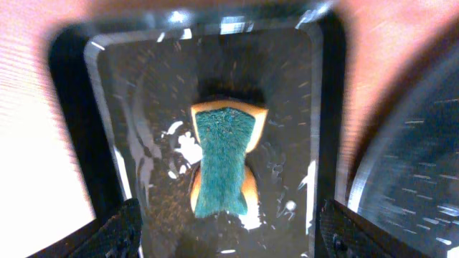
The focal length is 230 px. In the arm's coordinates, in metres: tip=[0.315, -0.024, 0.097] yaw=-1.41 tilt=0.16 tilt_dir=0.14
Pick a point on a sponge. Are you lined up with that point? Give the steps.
Sponge: at (228, 121)
Where the gripper would land: (229, 145)
Offset right in the picture ≈ -0.001 m
Offset up in the picture ≈ 0.017 m
Picture right, in the arm's axes = (cos(yaw), sin(yaw)) = (cos(-1.41), sin(-1.41)) = (0.160, -0.987)
Picture up, in the arm's axes = (-sin(yaw), cos(yaw)) = (0.987, 0.160)
Move = offset right * picture right + offset up * picture up = -0.001 * (0.160, -0.987) + 0.017 * (0.987, 0.160) = (0.017, 0.004) m
New position = tip + move = (0.315, -0.024) + (0.017, 0.004) = (0.332, -0.020) m
Length of the move = sqrt(0.017^2 + 0.004^2) = 0.017 m
Lined up (within 0.02 m)? 0.017 < 0.02, so yes
